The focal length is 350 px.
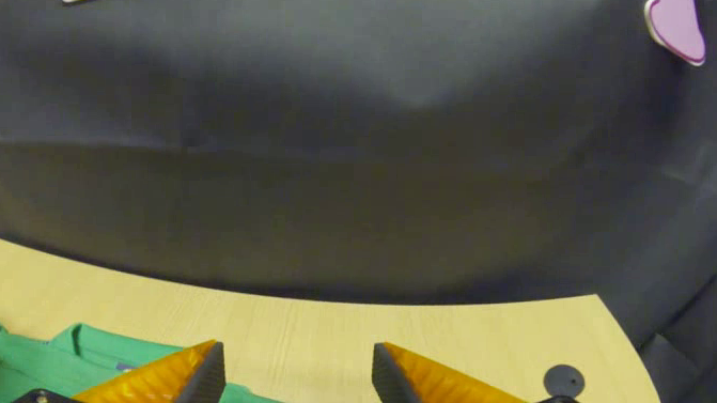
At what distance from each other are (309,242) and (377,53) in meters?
0.191

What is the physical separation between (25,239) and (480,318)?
579 mm

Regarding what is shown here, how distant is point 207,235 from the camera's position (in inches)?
11.72

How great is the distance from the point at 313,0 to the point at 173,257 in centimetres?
30.1

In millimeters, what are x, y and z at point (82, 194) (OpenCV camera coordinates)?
(-277, -8, 265)

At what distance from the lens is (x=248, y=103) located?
23.7cm

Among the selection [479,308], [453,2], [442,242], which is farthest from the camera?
[479,308]

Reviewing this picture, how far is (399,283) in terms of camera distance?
0.345m

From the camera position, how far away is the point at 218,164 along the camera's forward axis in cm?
26.0

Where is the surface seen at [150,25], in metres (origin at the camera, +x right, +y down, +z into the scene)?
(-0.160, -0.163, 0.201)

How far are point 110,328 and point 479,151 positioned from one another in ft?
1.246

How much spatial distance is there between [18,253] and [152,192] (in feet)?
0.882

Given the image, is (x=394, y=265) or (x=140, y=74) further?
(x=394, y=265)

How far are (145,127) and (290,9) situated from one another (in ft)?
0.527

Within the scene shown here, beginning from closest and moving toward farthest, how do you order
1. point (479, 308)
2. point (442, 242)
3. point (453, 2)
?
1. point (453, 2)
2. point (442, 242)
3. point (479, 308)

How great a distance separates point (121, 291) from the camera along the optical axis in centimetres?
29.1

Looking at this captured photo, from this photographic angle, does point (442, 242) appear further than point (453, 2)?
Yes

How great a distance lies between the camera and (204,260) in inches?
12.37

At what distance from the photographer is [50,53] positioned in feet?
0.636

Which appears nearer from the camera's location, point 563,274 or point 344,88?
point 344,88

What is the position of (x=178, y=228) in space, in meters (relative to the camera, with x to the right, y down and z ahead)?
(-0.169, 0.030, 0.292)

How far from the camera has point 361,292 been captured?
0.348 meters

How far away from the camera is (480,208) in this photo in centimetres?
29.7
